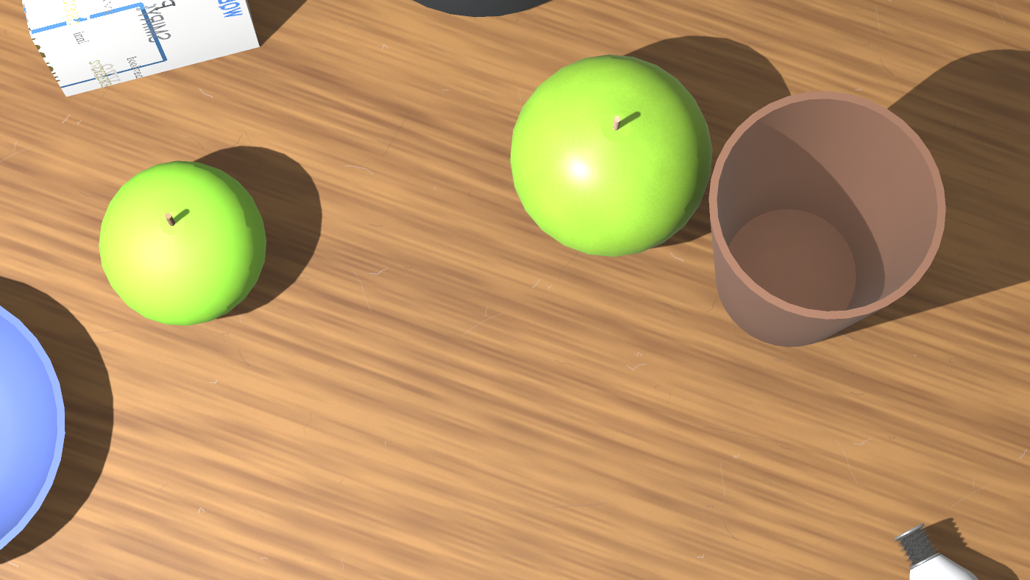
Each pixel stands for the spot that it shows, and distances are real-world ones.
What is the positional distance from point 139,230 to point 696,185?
0.22m

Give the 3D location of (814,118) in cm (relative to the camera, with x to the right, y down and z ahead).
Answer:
(11.4, -6.5, 81.4)

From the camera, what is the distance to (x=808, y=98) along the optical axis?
799 mm

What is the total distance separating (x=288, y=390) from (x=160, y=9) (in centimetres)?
16.3

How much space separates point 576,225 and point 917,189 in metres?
0.13

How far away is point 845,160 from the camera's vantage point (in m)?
0.84

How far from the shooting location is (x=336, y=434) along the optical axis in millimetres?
876

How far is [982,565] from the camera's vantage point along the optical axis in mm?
866

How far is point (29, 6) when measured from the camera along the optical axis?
2.763 ft

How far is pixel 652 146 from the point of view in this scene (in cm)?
83.0

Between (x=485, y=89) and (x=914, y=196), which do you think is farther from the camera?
(x=485, y=89)

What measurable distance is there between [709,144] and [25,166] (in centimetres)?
28.8

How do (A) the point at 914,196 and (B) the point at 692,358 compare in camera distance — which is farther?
(B) the point at 692,358

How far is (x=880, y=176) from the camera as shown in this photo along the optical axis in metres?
0.83

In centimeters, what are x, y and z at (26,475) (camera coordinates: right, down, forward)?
(-19.6, 7.5, 85.9)

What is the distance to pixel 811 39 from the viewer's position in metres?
0.92
